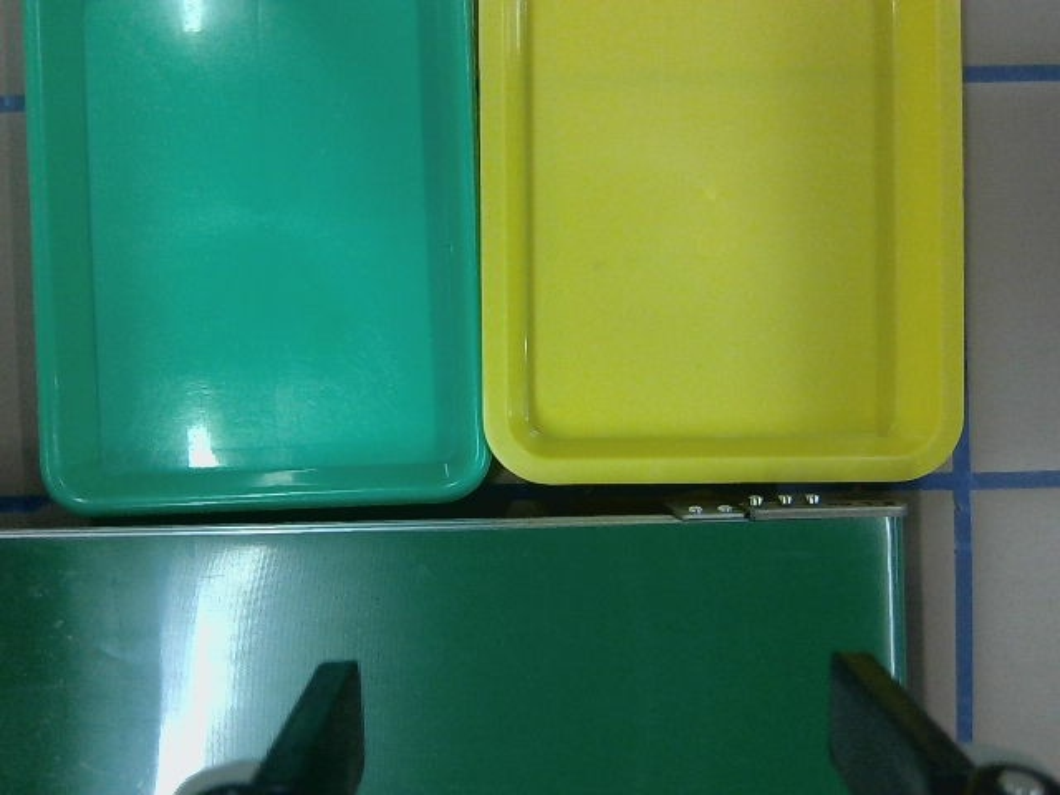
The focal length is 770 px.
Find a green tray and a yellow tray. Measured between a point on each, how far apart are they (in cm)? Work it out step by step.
Green tray: pixel (255, 216), depth ≈ 45.1 cm
Yellow tray: pixel (722, 290), depth ≈ 44.9 cm
Offset in the image plane ≈ 27.7 cm
Depth offset = 45.1 - 44.9 = 0.2 cm
Total distance = √(offset in the image plane² + depth offset²) = √(27.7² + 0.2²) = 27.7 cm
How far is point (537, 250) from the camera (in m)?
0.450
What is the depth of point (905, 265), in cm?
44.1
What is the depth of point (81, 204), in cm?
44.8
